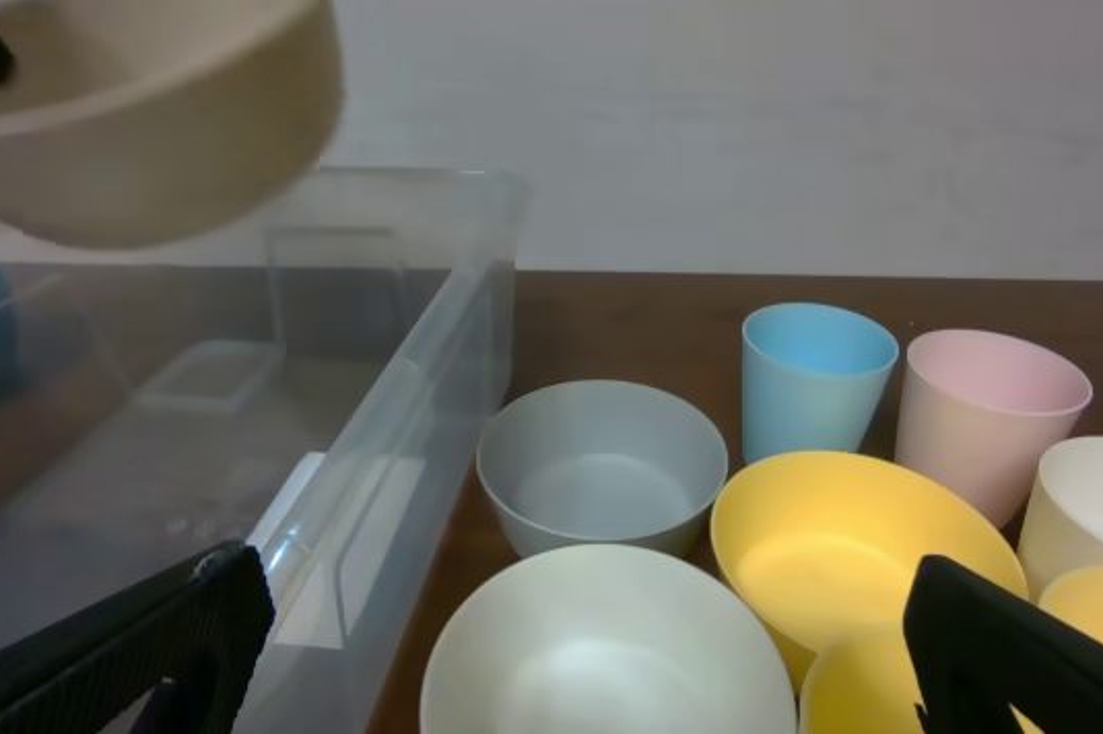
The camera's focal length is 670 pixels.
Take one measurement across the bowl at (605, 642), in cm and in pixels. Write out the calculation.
Actual span ≈ 11.5 cm
Edges: (438, 639), (770, 639)
Span in the image = 770 - 438 = 332 px
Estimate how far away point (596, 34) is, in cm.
51.6
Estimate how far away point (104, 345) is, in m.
0.41
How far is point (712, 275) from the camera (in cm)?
61.2
